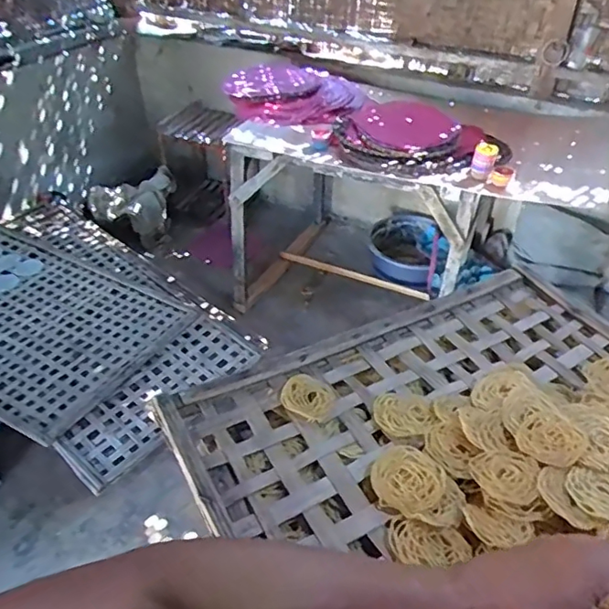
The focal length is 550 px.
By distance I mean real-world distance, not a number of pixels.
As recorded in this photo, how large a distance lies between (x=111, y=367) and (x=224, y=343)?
0.309 meters

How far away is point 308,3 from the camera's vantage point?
2.063 meters

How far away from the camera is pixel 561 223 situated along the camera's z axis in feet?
6.891

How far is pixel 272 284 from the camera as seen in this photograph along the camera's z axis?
2.190 metres

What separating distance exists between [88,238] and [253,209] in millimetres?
779

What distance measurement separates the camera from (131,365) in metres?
1.441

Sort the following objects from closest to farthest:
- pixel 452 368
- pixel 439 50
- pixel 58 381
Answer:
1. pixel 452 368
2. pixel 58 381
3. pixel 439 50

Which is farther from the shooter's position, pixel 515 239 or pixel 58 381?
pixel 515 239

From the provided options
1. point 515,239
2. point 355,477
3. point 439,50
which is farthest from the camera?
point 515,239

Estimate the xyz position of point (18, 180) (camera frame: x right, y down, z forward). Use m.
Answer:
(-1.101, -0.477, 2.104)

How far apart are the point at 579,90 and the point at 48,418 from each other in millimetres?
1989

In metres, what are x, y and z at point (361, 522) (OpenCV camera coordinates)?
(0.053, 0.203, 0.510)

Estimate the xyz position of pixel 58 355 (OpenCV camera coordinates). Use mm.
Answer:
(-645, 133, 1435)

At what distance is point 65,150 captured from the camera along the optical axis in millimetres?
2046

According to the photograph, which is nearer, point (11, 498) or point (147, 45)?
point (11, 498)

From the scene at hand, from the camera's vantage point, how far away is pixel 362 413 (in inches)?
23.83

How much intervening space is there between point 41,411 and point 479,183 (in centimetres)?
127.7

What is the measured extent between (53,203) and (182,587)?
1.962 meters

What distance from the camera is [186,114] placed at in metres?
2.178

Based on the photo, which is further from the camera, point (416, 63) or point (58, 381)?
point (416, 63)

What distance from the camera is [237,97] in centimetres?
182.2

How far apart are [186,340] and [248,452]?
1.033 metres

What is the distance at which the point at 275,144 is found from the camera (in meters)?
1.727
